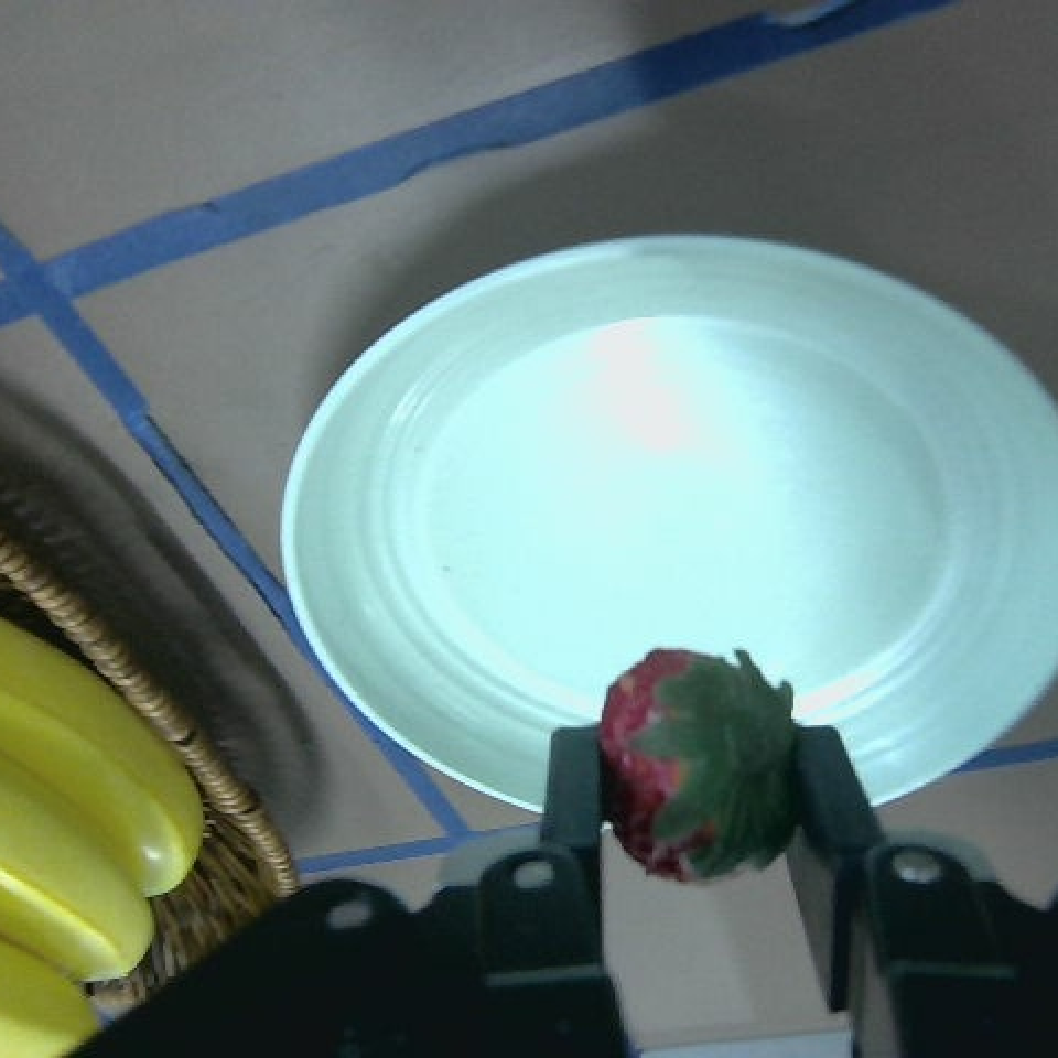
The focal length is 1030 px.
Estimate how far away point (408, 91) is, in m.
0.202
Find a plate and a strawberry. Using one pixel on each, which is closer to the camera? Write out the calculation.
Plate: at (704, 441), depth ≈ 24.6 cm
Strawberry: at (693, 728), depth ≈ 13.5 cm
Compare the depths: 13.5 < 24.6
Closer to the camera: strawberry
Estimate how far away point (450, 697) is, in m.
0.298
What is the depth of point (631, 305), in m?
0.216
